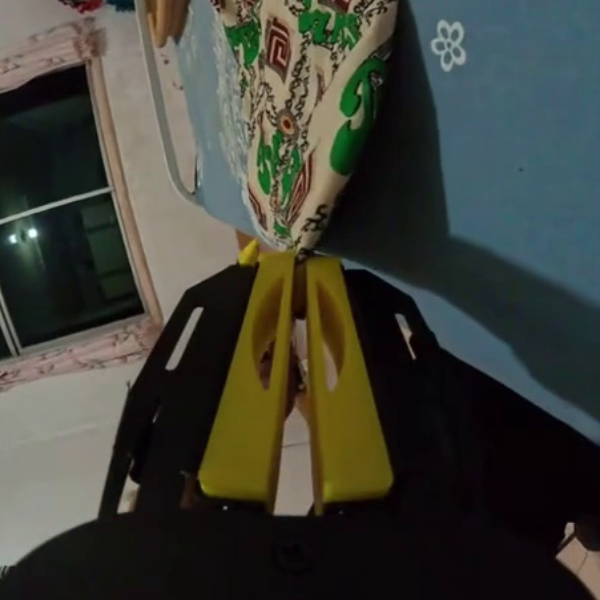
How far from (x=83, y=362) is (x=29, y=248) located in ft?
4.859

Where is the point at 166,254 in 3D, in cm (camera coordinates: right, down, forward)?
(-152.7, -50.8, 409.3)

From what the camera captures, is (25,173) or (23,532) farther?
(25,173)

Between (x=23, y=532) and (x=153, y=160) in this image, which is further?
(x=153, y=160)

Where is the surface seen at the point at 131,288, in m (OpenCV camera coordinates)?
(-2.045, -0.127, 4.250)

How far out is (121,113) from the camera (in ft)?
11.406

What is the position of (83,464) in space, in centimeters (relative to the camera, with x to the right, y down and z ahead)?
(-237.5, 186.1, 352.0)

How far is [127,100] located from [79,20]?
3.680 feet

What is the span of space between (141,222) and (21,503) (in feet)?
10.887

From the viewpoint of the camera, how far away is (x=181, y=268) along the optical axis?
418.7 centimetres

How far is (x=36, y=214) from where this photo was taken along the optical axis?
11.810ft

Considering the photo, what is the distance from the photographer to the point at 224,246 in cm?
426.8

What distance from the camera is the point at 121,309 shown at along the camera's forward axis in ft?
14.062

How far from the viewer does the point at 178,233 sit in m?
4.069

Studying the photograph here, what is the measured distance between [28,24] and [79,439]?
4803mm

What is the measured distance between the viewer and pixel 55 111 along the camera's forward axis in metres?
3.333

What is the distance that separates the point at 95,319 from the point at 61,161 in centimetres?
192.3

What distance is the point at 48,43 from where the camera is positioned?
283.2cm

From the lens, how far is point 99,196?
3816mm

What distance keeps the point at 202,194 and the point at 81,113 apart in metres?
3.345
